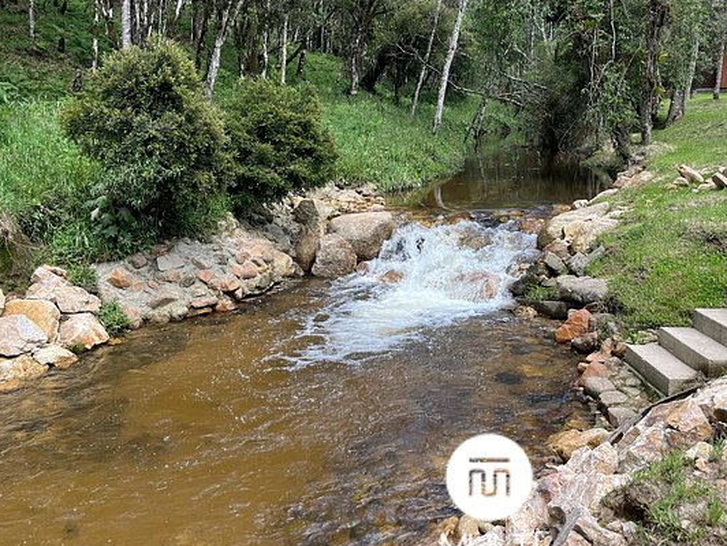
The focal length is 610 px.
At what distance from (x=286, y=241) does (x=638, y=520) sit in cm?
995

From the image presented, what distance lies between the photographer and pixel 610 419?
594 cm

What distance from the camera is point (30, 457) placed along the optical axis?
19.4ft

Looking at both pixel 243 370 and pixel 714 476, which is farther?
pixel 243 370

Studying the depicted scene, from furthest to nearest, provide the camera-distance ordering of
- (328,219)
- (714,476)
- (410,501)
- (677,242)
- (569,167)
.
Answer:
1. (569,167)
2. (328,219)
3. (677,242)
4. (410,501)
5. (714,476)

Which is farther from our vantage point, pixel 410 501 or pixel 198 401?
pixel 198 401

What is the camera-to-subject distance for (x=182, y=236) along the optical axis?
1071 centimetres

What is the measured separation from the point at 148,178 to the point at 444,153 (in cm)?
1843

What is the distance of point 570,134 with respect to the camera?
25.8m

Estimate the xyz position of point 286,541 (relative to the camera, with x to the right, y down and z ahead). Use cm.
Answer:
(-57, 199, 466)

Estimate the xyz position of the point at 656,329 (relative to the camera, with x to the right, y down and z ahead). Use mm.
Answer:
(3646, 695, 7500)

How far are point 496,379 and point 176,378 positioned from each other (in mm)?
3884

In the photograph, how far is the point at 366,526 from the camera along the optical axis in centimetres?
481

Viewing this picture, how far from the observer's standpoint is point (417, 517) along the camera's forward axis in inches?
192

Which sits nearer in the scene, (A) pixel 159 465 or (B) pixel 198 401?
(A) pixel 159 465

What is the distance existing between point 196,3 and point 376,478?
71.6 ft

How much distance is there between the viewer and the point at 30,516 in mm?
5030

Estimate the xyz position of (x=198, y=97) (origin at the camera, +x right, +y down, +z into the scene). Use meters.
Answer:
(-2.61, -2.79, 9.79)

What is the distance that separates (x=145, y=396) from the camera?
7.14 metres

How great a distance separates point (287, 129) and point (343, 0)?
20.4 meters

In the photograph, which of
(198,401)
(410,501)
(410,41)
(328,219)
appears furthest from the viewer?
(410,41)

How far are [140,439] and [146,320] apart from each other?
364 centimetres

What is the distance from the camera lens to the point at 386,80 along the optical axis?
36.4 m
